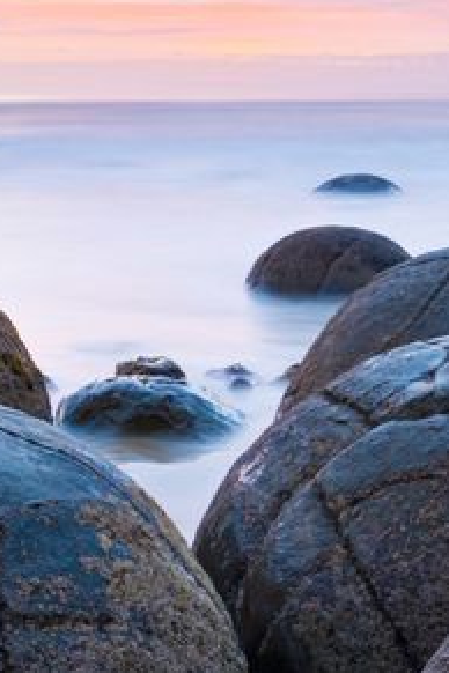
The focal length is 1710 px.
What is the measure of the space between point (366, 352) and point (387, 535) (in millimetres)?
1893

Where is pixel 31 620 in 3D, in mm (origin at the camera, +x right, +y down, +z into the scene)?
(-381, 564, 3442)

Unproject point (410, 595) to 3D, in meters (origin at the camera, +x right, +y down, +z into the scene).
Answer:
(0.47, 0.65, 4.30)

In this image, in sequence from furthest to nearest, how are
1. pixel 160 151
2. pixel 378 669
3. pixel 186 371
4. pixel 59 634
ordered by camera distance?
pixel 160 151 → pixel 186 371 → pixel 378 669 → pixel 59 634

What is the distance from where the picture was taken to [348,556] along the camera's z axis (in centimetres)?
441

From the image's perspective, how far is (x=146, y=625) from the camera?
3645 mm

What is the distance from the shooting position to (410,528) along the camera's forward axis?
14.2 feet

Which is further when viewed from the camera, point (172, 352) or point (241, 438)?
point (172, 352)

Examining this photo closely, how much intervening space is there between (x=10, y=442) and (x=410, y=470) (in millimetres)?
1137

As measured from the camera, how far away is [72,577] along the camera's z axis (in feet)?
11.7

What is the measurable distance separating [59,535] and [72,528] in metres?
0.05

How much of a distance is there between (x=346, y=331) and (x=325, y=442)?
5.34 feet

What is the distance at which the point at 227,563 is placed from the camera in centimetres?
490

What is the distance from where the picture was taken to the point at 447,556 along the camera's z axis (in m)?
4.27

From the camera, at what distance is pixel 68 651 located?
3.46 metres

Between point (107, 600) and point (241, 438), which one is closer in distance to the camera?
point (107, 600)

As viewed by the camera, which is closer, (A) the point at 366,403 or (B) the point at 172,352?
(A) the point at 366,403

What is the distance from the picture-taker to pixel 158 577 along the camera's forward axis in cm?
376

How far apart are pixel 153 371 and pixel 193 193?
24421mm

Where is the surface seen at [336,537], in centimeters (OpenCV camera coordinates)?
(29, 53, 446)

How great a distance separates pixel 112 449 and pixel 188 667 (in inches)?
261

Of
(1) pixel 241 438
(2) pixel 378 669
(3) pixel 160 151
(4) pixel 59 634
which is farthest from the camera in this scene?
(3) pixel 160 151

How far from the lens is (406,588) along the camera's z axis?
4.30 m
